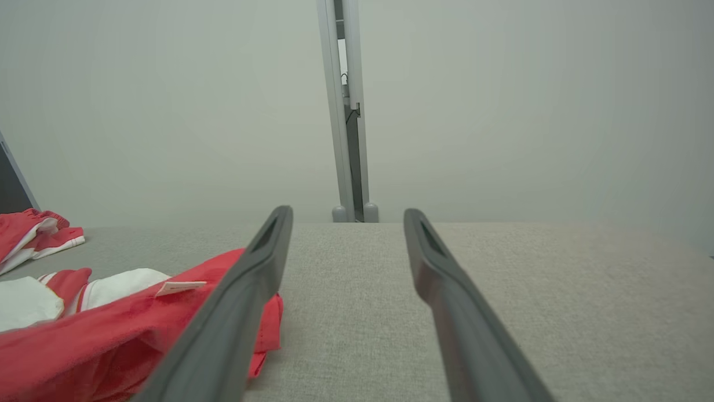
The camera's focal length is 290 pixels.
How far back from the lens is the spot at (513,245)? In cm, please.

33.5 centimeters

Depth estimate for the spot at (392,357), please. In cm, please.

20.4 centimeters

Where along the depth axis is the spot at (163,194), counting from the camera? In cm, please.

79.2 centimeters

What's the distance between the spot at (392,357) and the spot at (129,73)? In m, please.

0.864 meters

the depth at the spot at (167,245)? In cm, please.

39.9 centimeters

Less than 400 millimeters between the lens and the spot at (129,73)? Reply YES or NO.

NO

